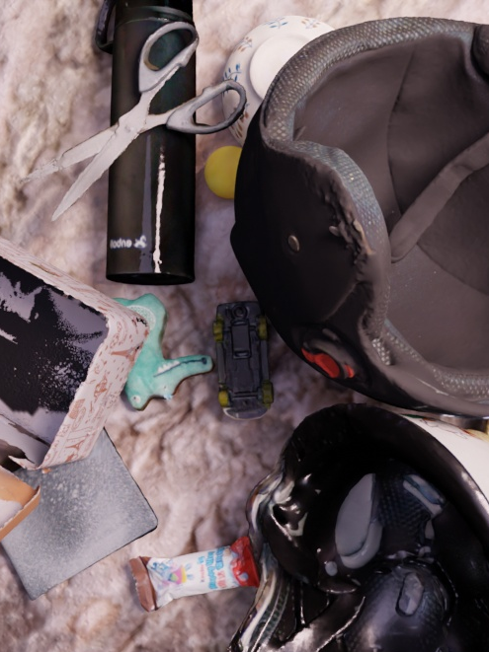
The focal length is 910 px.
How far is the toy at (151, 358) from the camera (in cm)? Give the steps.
Edge pixels: (142, 294), (142, 410)
Real size ≈ 9.0 cm
Apparent size = 410 - 294 = 116 px
Depth = focal length · real size / apparent size = 910 · 9.0 / 116 = 70.6 cm
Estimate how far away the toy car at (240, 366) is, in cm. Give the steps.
Edge pixels: (239, 301), (247, 419)
Real size ≈ 9.0 cm
Apparent size = √((247 - 239)² + (419 - 301)²) = 118 px
Depth = focal length · real size / apparent size = 910 · 9.0 / 118 = 69.4 cm
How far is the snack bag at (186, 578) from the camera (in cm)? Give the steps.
Edge pixels: (136, 586), (253, 558)
Real size ≈ 9.3 cm
Apparent size = √((253 - 136)² + (586 - 558)²) = 120 px
Depth = focal length · real size / apparent size = 910 · 9.3 / 120 = 70.5 cm
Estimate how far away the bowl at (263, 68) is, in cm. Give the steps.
Edge pixels: (324, 22), (232, 135)
Real size ≈ 11.0 cm
Apparent size = √((324 - 232)² + (135 - 22)²) = 146 px
Depth = focal length · real size / apparent size = 910 · 11.0 / 146 = 68.6 cm
